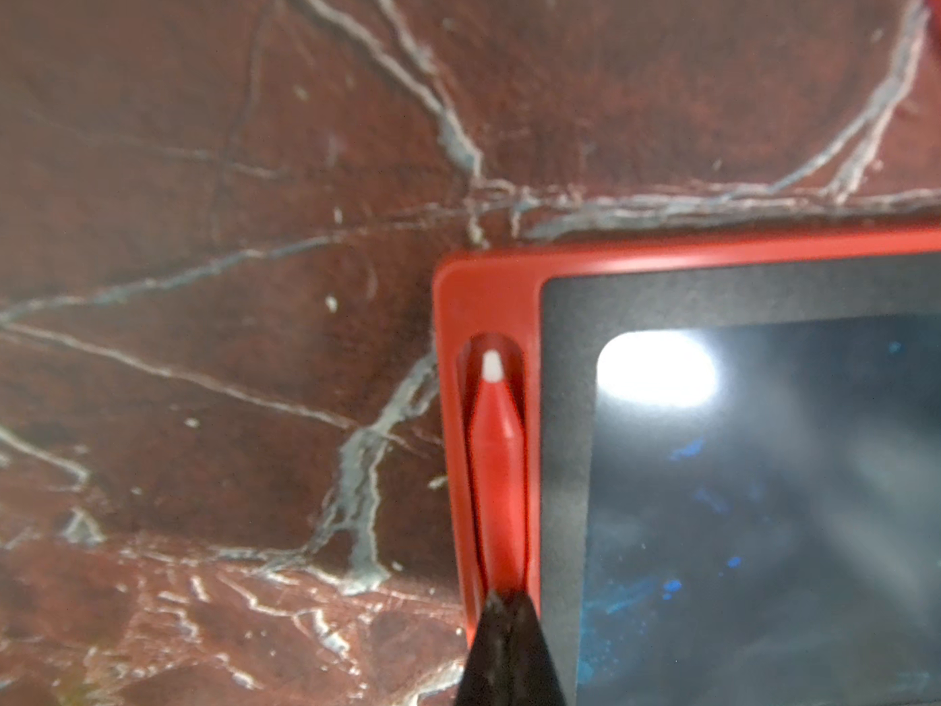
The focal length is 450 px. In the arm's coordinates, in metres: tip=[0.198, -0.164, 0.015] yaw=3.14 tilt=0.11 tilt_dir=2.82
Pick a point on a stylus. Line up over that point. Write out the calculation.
Stylus: pixel (496, 434)
Where the gripper would land: (505, 597)
Offset right in the image ≈ -0.002 m
Offset up in the image ≈ 0.045 m
Image right, in the arm's axes = (cos(yaw), sin(yaw)) = (cos(3.14), sin(3.14)) = (-1.000, 0.002)
Image up, in the arm's axes = (-sin(yaw), cos(yaw)) = (-0.002, -1.000)
Move = offset right · image right + offset up · image up = -0.002 · (-1.000, 0.002) + 0.045 · (-0.002, -1.000) = (0.002, -0.045) m
Goal = tip + move = (0.198, -0.164) + (0.002, -0.045) = (0.200, -0.209) m
Length of the move = √(0.002² + (-0.045)²) = 0.045 m
Lined up to begin with (within 0.02 m)? 0.045 ≥ 0.02, so no
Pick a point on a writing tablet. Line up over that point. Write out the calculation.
Writing tablet: pixel (838, 496)
Where the gripper would land: (505, 597)
Offset right in the image ≈ 0.065 m
Offset up in the image ≈ 0.024 m
Image right, in the arm's axes = (cos(yaw), sin(yaw)) = (cos(3.14), sin(3.14)) = (-1.000, 0.002)
Image up, in the arm's axes = (-sin(yaw), cos(yaw)) = (-0.002, -1.000)
Move = offset right · image right + offset up · image up = 0.065 · (-1.000, 0.002) + 0.024 · (-0.002, -1.000) = (-0.065, -0.024) m
Goal = tip + move = (0.198, -0.164) + (-0.065, -0.024) = (0.133, -0.188) m
Length of the move = √((-0.065)² + (-0.024)²) = 0.069 m
Lined up to begin with (within 0.02 m)? 0.069 ≥ 0.02, so no
